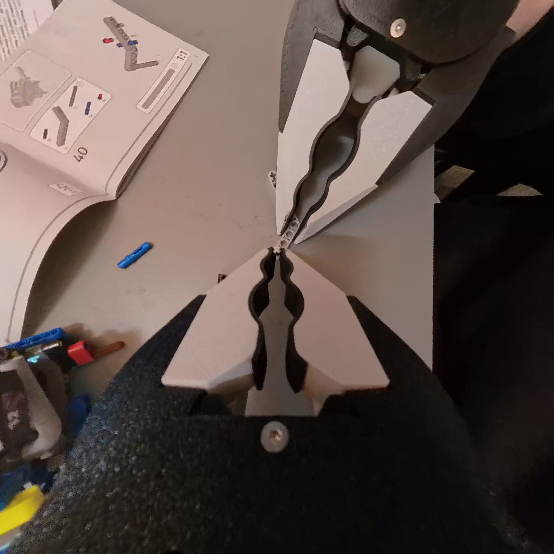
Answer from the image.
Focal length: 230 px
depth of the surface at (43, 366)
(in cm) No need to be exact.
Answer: 13 centimetres
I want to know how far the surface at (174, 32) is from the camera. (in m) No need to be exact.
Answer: 0.18 metres
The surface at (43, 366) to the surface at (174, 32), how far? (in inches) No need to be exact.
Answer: 10 inches
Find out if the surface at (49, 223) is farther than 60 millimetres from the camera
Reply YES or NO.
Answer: YES
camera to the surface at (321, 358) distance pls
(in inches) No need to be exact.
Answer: 3 inches
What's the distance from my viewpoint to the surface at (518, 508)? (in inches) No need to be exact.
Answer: 5 inches
